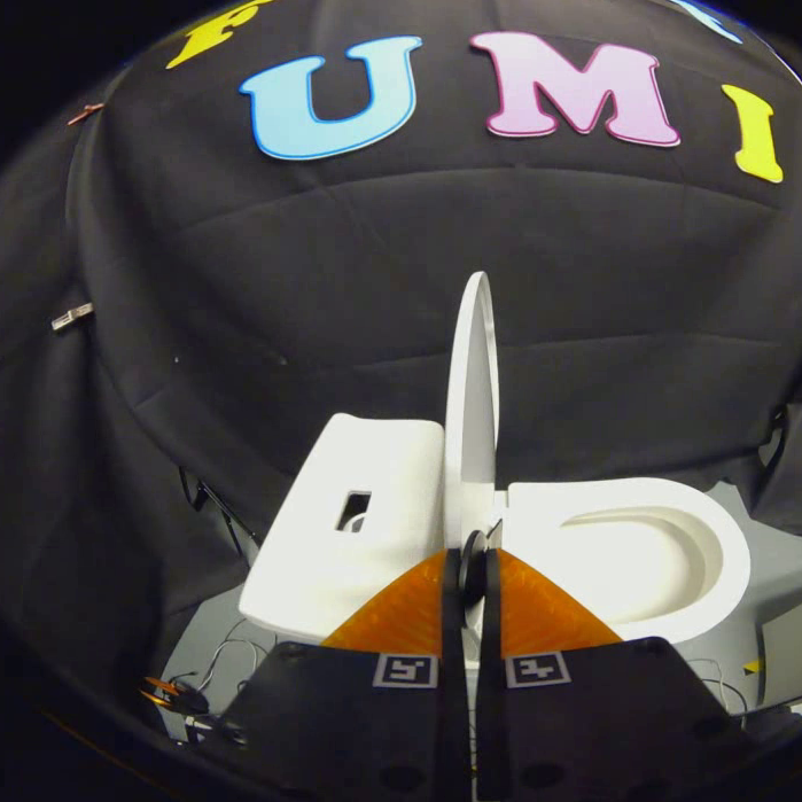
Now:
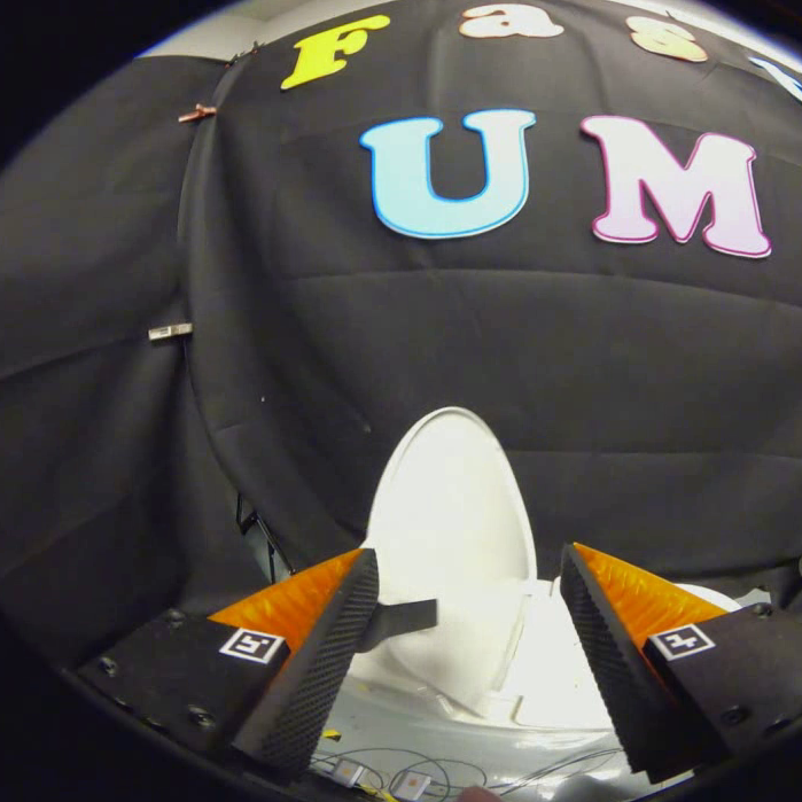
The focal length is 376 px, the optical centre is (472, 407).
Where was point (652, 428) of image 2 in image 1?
[577, 317]
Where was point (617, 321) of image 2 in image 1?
[523, 212]
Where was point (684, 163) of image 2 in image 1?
[581, 67]
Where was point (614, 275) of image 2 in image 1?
[514, 167]
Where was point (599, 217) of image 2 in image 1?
[493, 116]
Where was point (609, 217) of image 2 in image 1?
[504, 115]
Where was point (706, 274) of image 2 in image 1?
[613, 163]
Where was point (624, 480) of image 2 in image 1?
[558, 374]
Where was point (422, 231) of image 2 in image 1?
[307, 153]
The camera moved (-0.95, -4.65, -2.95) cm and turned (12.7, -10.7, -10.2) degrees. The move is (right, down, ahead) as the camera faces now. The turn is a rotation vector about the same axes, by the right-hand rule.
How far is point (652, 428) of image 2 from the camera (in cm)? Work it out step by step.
In image 1: (577, 317)
Lens distortion: too large to triangulate
Depth ≈ 69.4 cm
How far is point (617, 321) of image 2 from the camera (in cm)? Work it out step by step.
In image 1: (523, 212)
Lens distortion: too large to triangulate
Depth ≈ 63.0 cm
